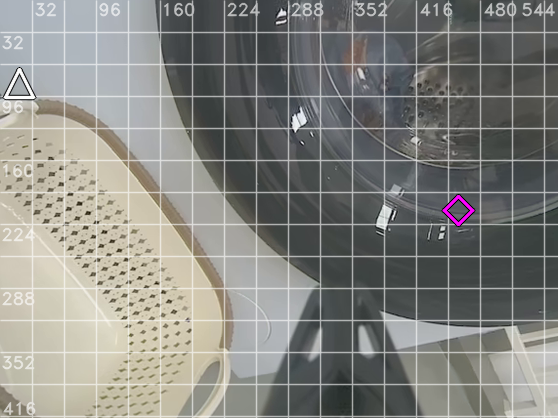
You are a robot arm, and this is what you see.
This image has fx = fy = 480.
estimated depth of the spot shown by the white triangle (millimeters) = 522
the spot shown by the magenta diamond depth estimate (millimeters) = 435
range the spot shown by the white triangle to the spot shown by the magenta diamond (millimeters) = 450
